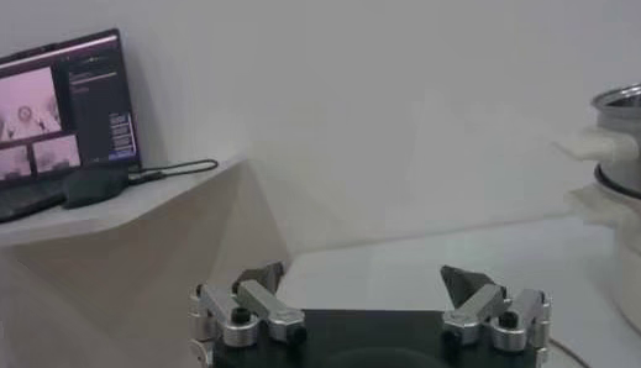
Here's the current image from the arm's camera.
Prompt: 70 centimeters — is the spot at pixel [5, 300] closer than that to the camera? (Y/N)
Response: N

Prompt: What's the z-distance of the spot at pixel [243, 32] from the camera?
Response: About 70.7 centimeters

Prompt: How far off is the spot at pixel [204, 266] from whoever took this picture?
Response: About 83.1 centimeters

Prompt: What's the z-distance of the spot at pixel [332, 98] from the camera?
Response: About 69.6 centimeters

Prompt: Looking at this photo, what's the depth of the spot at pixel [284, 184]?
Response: About 75.4 centimeters

